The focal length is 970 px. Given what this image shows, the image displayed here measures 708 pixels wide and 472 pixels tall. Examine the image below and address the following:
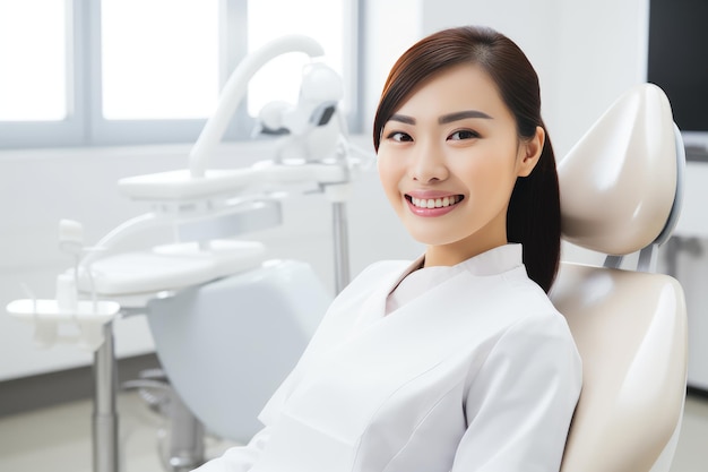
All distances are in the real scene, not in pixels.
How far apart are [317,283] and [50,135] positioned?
1.52 meters

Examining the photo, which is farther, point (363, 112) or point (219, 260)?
point (363, 112)

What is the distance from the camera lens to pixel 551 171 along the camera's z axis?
1161 mm

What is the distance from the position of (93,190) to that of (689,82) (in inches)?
77.2

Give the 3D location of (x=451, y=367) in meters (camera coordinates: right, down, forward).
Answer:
(0.10, 0.13, 0.99)

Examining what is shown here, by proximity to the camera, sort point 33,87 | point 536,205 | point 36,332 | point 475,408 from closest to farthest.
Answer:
point 475,408
point 536,205
point 36,332
point 33,87

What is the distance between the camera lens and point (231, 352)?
6.55ft

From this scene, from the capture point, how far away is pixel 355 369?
108 cm

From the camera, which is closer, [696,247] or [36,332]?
[36,332]

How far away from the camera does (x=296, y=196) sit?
11.7 feet

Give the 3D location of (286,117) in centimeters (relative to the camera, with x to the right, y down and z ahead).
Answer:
(-15, -26, 212)

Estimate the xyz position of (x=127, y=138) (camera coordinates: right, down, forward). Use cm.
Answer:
(-80, -34, 343)

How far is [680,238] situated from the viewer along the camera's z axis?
3344 millimetres

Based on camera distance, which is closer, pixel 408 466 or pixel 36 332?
pixel 408 466

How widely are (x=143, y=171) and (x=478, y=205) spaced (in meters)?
2.29

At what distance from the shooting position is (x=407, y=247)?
3.96m

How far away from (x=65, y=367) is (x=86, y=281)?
1498mm

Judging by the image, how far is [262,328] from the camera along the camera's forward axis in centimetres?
200

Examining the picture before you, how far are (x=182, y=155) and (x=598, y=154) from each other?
90.5 inches

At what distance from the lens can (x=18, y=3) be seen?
3.13 metres

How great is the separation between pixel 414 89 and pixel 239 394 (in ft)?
3.54

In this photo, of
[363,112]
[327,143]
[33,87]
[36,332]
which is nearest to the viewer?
[36,332]

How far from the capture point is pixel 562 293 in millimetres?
1196
